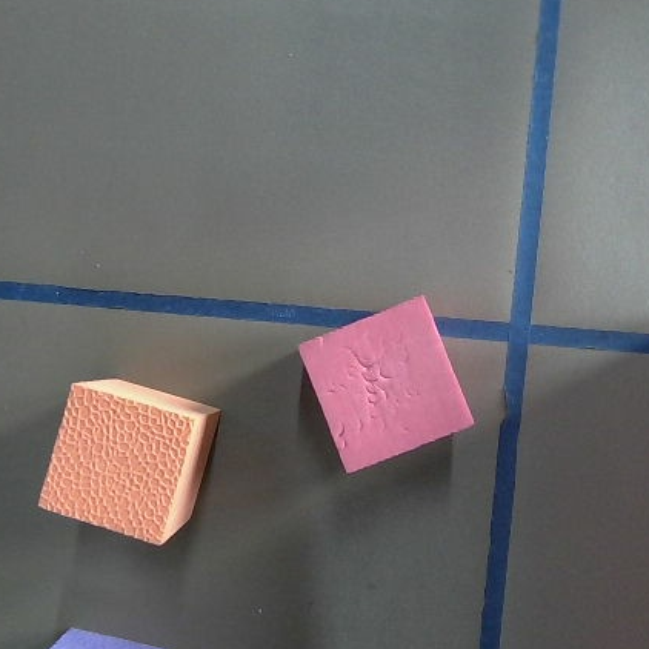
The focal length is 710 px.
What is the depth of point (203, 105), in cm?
37.9
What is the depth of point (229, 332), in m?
0.377
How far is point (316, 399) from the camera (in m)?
0.372
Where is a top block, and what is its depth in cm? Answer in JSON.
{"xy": [389, 396], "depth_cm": 31.1}
